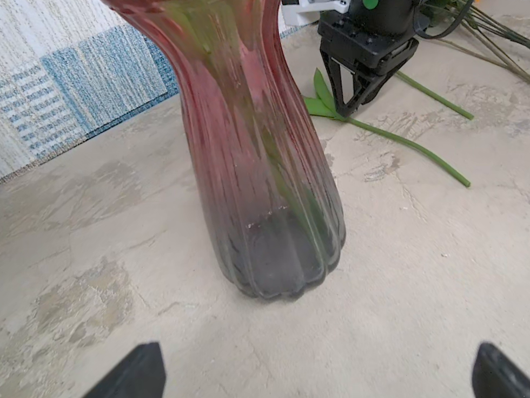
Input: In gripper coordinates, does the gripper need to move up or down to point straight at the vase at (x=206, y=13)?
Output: up
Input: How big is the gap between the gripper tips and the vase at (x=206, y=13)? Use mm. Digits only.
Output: 126
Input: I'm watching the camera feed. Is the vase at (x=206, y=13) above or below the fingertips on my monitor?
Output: above
